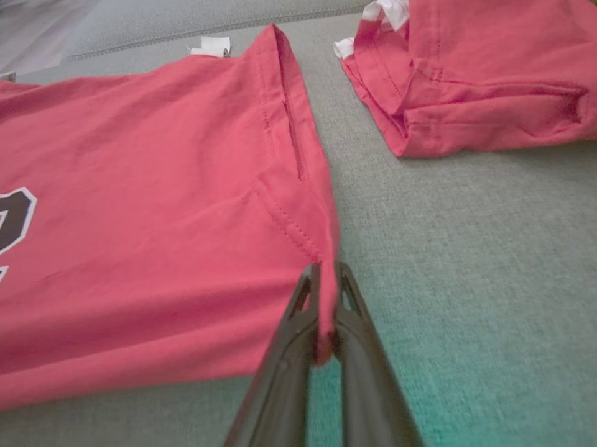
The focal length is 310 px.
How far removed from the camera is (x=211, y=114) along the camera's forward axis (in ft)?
0.624

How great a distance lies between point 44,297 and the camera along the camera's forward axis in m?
0.127

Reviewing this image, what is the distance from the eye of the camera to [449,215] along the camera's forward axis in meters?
0.139

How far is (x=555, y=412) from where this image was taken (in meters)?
0.089

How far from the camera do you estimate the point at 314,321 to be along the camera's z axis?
0.252 ft

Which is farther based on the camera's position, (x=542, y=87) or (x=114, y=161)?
(x=114, y=161)

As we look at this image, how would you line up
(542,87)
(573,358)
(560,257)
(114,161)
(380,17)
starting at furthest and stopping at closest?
(380,17) > (114,161) > (542,87) > (560,257) > (573,358)

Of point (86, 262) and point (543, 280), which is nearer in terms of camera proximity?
point (543, 280)

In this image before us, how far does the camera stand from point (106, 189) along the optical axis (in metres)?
0.165

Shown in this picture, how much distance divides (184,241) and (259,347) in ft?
0.197

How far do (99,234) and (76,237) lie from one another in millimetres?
11

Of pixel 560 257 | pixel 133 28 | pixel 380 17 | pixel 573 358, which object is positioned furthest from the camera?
pixel 133 28

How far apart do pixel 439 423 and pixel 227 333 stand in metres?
0.078

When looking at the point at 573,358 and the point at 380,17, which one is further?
the point at 380,17

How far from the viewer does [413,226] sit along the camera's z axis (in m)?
0.138

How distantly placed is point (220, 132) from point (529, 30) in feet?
0.601

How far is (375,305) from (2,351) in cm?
14.1

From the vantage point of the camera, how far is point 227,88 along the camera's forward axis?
200mm

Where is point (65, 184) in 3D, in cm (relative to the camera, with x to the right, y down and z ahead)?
(-12.2, -2.0, 17.0)

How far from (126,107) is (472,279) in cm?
21.9

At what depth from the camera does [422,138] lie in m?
0.157

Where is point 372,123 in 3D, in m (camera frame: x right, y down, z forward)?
(0.044, -0.060, 0.186)

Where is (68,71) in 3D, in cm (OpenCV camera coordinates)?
(-21.1, -13.9, 29.9)
